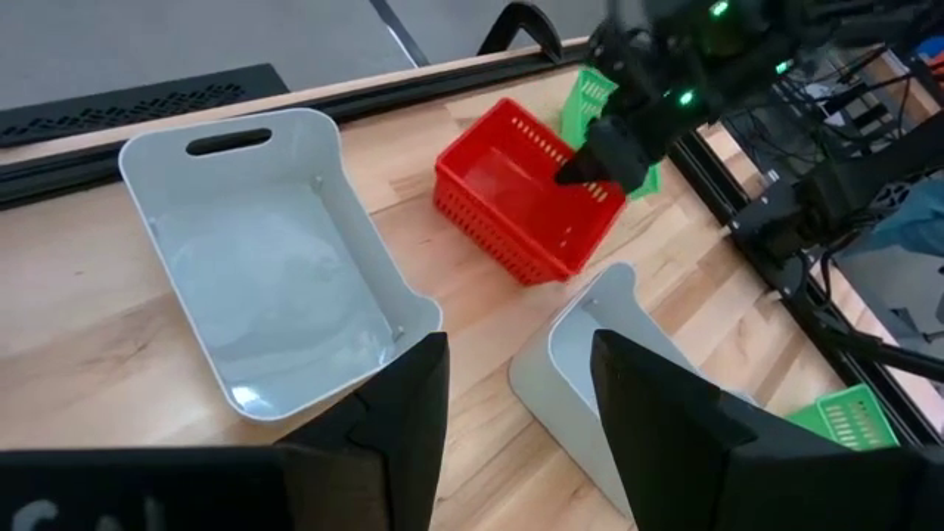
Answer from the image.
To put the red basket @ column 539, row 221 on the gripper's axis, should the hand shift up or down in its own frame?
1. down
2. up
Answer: 1
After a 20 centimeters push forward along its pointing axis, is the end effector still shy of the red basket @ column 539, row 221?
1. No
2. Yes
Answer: 2
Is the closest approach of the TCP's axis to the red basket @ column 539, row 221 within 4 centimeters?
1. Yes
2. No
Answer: 2
